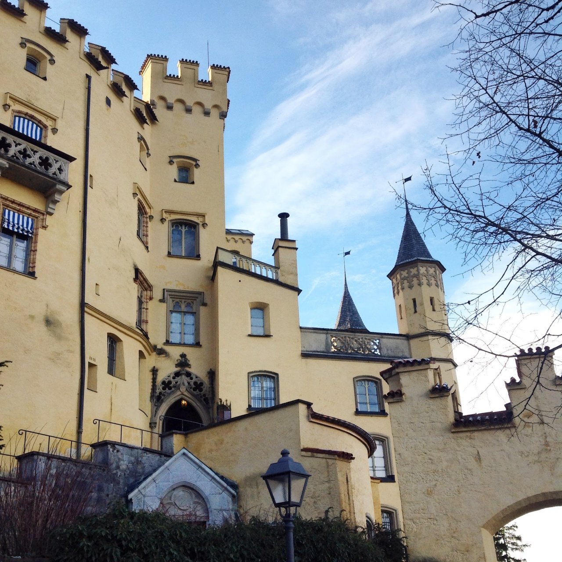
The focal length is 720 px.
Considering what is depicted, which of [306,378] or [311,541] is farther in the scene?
[306,378]

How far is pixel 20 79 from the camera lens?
22.0 meters

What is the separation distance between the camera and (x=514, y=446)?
13.9m

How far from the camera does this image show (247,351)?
26594 millimetres

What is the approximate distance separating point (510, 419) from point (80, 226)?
1408 cm

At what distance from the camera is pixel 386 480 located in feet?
89.8

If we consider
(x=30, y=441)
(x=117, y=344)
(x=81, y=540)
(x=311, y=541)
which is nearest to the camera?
(x=81, y=540)

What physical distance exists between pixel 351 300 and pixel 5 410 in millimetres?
28796

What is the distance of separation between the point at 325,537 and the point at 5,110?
15.1 metres

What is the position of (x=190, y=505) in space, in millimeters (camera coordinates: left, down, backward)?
(2177, 5392, -17297)

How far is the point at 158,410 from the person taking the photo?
2534 centimetres

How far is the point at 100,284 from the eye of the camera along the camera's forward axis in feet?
73.5

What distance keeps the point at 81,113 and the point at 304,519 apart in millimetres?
15303

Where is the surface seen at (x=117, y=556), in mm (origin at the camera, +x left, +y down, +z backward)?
(2729, 4602, -12055)

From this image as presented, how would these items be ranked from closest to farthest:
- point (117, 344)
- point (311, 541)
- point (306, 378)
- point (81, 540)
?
1. point (81, 540)
2. point (311, 541)
3. point (117, 344)
4. point (306, 378)

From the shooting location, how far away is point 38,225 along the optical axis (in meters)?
20.8

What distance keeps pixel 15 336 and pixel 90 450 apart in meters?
3.73

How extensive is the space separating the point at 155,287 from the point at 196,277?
178 cm

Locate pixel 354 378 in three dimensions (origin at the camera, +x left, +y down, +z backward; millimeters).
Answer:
(-2887, 3841, -28453)

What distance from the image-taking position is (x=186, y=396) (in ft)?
84.6

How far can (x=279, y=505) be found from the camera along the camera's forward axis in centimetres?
1005

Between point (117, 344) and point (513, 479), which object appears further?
point (117, 344)

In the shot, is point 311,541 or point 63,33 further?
point 63,33
